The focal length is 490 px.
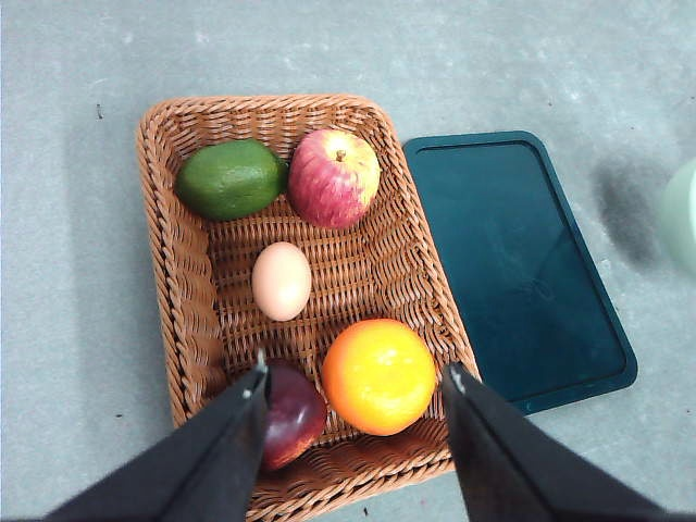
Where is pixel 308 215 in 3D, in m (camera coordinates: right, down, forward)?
(-0.042, -0.035, 0.386)

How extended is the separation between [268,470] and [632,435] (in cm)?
31.7

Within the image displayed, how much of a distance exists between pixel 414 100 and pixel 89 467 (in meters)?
0.426

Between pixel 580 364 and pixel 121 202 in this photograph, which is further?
pixel 580 364

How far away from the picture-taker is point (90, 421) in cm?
33.0

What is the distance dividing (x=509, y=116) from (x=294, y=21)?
0.821 feet

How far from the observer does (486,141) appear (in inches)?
20.01

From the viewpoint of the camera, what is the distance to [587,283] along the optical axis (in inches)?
18.73

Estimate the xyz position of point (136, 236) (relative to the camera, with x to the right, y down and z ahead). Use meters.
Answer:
(-0.176, -0.019, 0.386)

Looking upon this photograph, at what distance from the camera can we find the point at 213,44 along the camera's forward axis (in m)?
0.478

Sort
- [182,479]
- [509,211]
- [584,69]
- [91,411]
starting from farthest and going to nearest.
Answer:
[584,69] > [509,211] > [91,411] > [182,479]

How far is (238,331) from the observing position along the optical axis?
0.366 metres

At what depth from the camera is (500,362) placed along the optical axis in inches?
16.55

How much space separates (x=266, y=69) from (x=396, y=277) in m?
0.250

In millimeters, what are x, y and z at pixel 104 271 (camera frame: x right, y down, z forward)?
(-192, 8, 370)

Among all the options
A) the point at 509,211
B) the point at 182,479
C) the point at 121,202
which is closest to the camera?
the point at 182,479

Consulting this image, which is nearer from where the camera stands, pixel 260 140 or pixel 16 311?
pixel 16 311

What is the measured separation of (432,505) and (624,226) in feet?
1.139

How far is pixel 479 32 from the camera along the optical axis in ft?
1.920

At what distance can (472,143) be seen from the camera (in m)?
0.503

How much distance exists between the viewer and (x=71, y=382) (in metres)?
0.336

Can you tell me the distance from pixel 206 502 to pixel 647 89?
708 millimetres

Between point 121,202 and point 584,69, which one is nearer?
point 121,202
